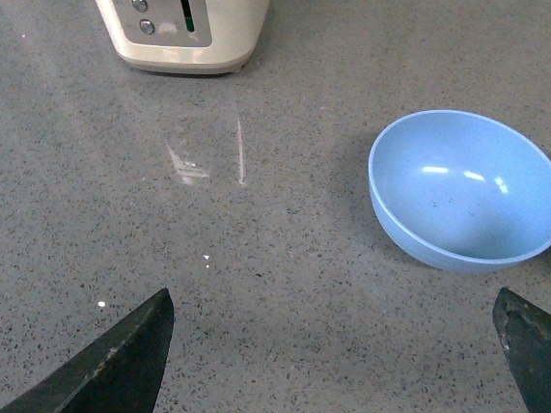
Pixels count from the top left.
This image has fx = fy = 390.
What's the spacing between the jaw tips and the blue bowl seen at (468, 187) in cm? 25.3 cm
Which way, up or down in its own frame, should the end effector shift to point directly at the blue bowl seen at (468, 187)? down
